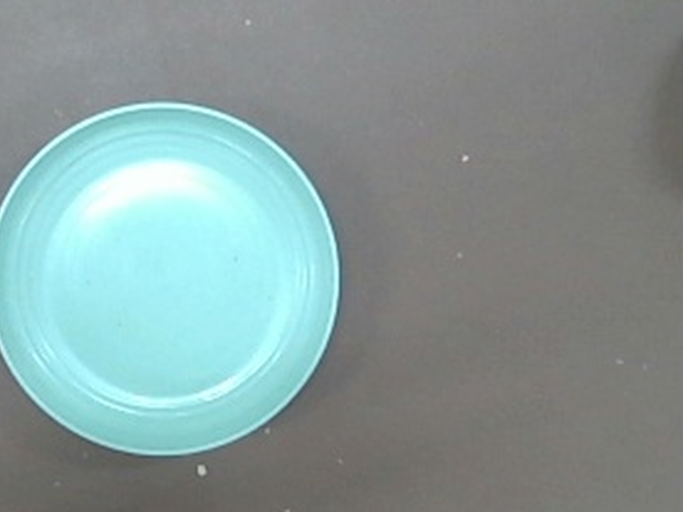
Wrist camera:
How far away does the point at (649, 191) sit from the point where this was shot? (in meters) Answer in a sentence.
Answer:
From the viewpoint of this photo, the point at (649, 191) is 0.606 meters away.
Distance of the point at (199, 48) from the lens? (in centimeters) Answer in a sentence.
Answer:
In camera coordinates, the point at (199, 48) has a depth of 55.1 centimeters.
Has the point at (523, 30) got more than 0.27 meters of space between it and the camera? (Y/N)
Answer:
Y
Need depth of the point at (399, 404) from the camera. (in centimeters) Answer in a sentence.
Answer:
Looking through the camera, the point at (399, 404) is about 58.6 centimeters away.
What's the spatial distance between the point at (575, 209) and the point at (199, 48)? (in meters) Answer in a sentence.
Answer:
The point at (575, 209) and the point at (199, 48) are 0.241 meters apart.
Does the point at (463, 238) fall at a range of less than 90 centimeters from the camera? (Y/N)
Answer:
Y
